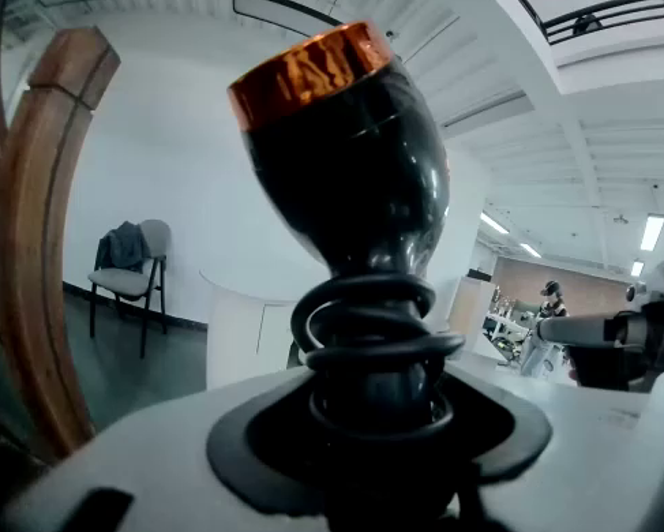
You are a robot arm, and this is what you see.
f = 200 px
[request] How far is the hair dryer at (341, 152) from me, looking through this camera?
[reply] Looks like 0.2 ft.
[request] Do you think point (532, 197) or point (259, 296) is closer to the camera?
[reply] Point (259, 296) is closer to the camera.
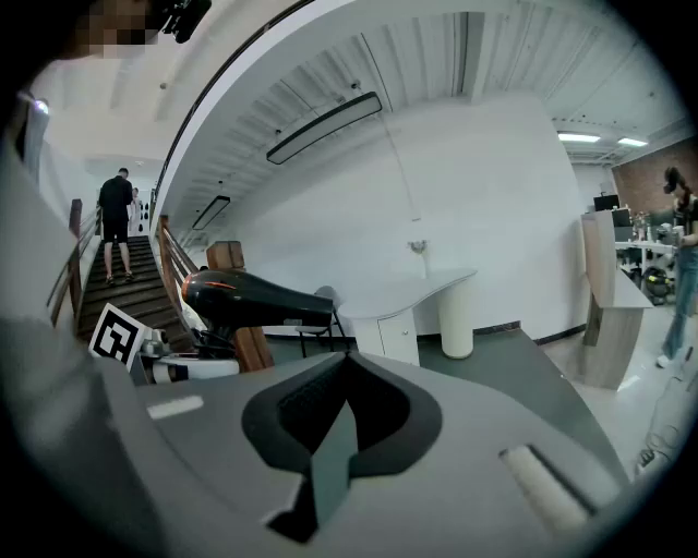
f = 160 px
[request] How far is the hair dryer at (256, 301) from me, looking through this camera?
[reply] Looks like 0.7 ft.
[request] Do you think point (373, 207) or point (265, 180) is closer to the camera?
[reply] Point (373, 207) is closer to the camera.
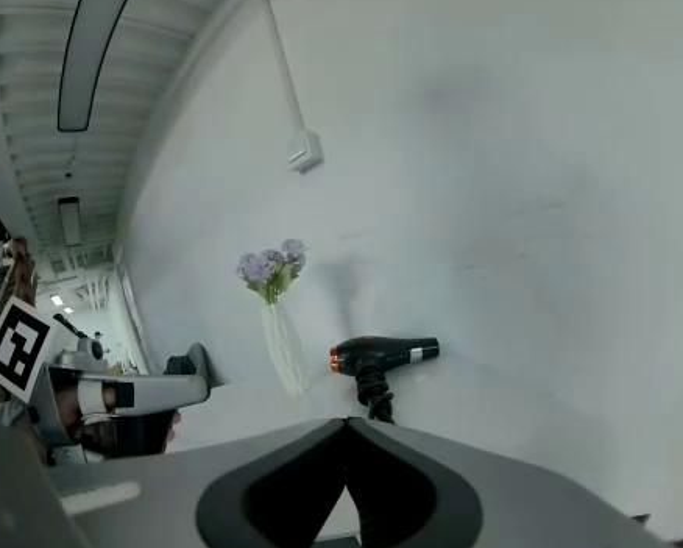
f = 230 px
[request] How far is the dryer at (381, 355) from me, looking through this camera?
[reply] Looks like 1.5 ft.
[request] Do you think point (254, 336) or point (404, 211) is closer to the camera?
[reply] Point (404, 211) is closer to the camera.
